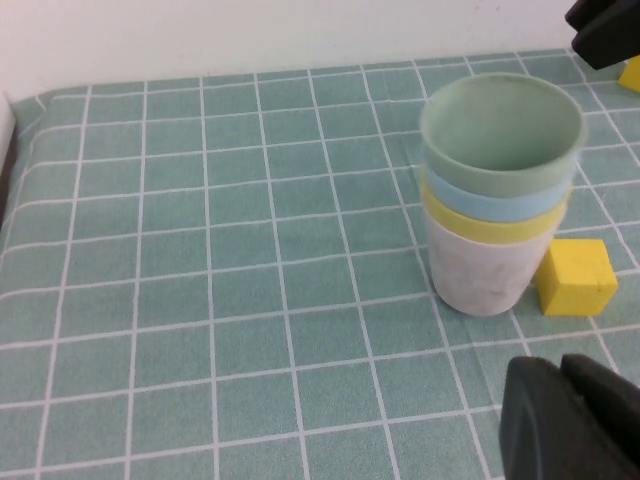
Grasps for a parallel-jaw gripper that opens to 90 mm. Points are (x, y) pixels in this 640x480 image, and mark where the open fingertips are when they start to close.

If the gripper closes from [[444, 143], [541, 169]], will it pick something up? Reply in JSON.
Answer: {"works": false, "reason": "too_narrow"}

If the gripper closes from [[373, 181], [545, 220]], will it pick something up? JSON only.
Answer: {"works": false, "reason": "finger_hits_object"}

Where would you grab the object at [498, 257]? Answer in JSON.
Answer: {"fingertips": [[408, 139], [578, 179]]}

